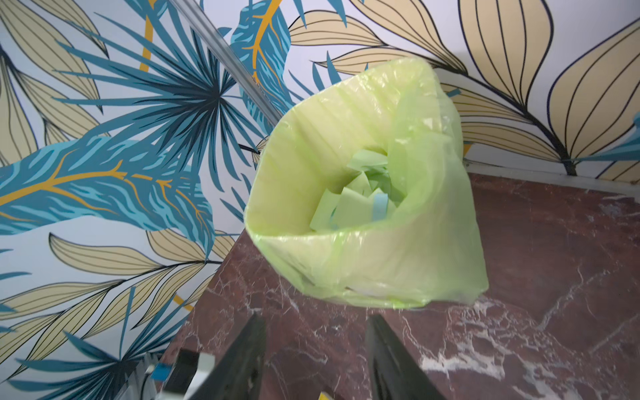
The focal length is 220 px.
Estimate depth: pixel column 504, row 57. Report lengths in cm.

~28.4 centimeters

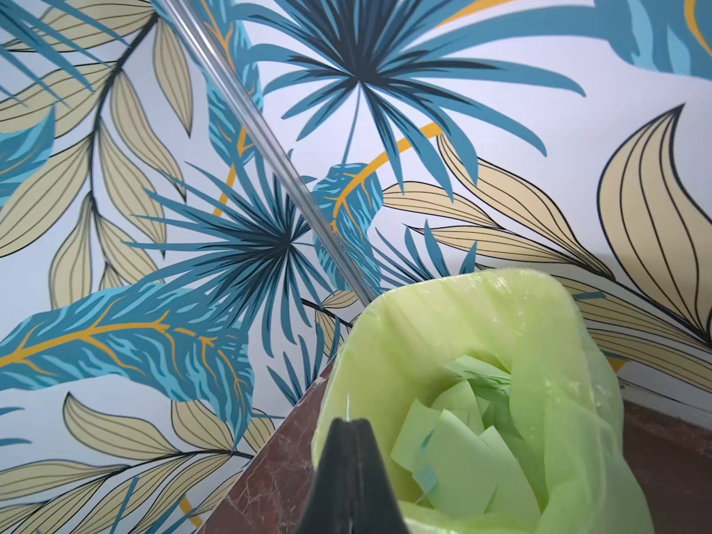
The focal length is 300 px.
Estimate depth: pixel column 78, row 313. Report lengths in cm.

~47.5 centimeters

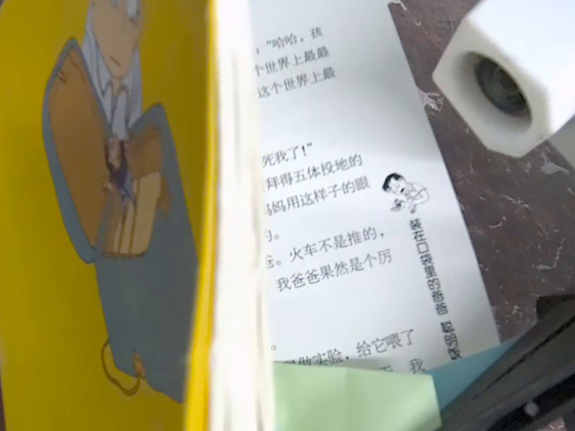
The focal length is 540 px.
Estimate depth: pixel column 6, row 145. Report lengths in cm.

~17.5 centimeters

